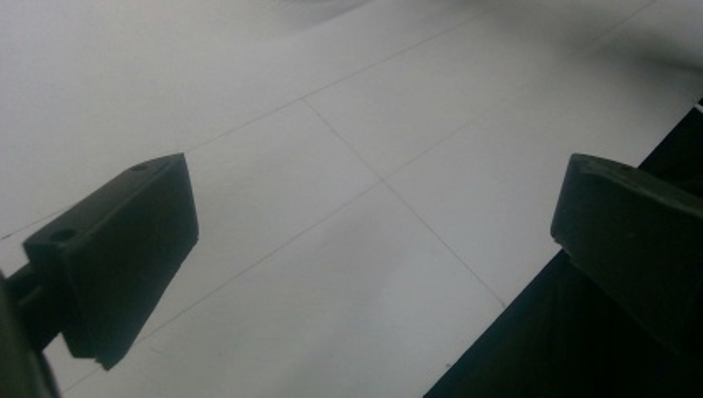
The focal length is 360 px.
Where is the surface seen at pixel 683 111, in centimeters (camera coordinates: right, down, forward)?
(30.0, -7.9, 32.3)

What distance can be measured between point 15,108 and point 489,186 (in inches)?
12.84

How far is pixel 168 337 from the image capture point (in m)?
0.179

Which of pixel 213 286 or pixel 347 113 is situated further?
pixel 347 113

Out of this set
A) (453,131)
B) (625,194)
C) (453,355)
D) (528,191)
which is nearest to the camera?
(625,194)

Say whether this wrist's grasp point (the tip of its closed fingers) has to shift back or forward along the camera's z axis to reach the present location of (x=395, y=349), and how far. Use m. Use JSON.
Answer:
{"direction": "forward", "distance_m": 0.082}

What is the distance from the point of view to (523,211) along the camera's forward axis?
0.246m

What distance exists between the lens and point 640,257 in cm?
6.3

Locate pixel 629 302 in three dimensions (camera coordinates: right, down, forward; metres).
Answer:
(0.051, 0.019, 0.066)

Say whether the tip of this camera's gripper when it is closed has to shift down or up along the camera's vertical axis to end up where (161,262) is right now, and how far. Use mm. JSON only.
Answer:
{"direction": "down", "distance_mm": 18}

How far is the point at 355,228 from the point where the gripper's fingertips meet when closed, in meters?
0.118

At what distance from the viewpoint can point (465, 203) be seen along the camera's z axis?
243 mm

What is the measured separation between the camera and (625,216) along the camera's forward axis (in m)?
0.065

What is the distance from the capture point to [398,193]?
24.0 centimetres

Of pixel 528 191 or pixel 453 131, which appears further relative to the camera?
pixel 453 131

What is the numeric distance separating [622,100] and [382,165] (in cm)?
24.3

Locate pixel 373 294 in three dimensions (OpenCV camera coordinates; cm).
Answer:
(1.2, 5.3, 20.3)

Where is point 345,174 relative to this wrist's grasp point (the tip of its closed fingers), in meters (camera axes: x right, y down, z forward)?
(-0.009, -0.012, 0.136)

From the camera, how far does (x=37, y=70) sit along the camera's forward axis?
258 millimetres

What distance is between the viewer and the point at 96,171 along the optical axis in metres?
0.222

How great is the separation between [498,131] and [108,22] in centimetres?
32.9

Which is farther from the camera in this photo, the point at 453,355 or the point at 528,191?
the point at 528,191

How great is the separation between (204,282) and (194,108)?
0.431 feet

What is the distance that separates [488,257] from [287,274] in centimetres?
12.3

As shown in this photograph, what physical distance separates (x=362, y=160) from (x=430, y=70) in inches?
4.71

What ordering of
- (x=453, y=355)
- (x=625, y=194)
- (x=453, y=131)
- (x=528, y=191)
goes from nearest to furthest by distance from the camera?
(x=625, y=194) < (x=453, y=355) < (x=528, y=191) < (x=453, y=131)

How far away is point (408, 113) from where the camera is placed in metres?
0.280
